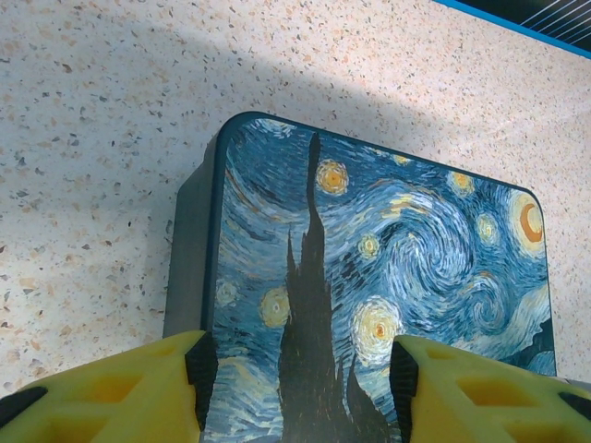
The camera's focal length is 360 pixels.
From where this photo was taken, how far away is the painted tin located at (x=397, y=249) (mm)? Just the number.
131

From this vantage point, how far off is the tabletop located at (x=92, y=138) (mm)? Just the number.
157

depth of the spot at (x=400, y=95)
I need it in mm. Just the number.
259

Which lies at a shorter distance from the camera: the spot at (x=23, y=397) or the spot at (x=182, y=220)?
spot at (x=23, y=397)

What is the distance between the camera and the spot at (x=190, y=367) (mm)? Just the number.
77

